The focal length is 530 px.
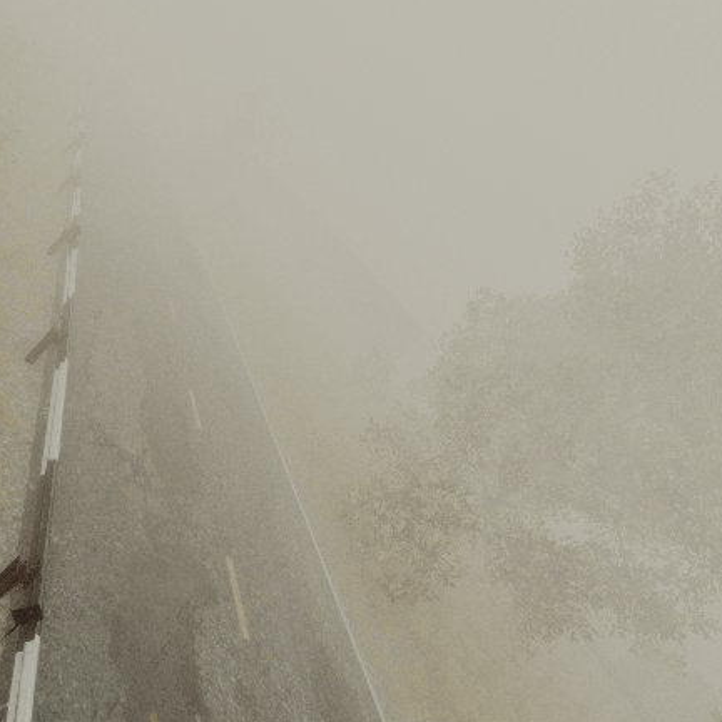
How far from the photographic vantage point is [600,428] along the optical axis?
19454 mm

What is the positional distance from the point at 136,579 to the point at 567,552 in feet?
44.3

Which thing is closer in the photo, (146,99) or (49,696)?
(49,696)

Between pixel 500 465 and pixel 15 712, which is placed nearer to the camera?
pixel 15 712

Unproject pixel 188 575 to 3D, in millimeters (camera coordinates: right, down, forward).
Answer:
(-2864, 3463, 8649)

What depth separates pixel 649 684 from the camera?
3199cm

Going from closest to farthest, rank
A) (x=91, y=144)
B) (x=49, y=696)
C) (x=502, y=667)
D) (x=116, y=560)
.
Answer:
(x=49, y=696)
(x=116, y=560)
(x=502, y=667)
(x=91, y=144)

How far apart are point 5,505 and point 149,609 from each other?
8.12 feet

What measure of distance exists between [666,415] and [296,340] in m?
17.0

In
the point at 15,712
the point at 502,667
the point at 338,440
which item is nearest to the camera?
the point at 15,712

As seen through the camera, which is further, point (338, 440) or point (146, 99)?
point (146, 99)

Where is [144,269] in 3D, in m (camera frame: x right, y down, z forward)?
(-7.44, -3.14, 17.25)

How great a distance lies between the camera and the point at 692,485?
1774 cm

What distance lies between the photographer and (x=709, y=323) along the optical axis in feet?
58.0

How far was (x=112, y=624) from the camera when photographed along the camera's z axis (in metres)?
6.88

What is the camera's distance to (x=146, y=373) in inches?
483

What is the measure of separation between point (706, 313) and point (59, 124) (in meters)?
26.3

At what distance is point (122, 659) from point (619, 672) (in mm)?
32393

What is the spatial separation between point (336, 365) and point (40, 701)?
93.4ft
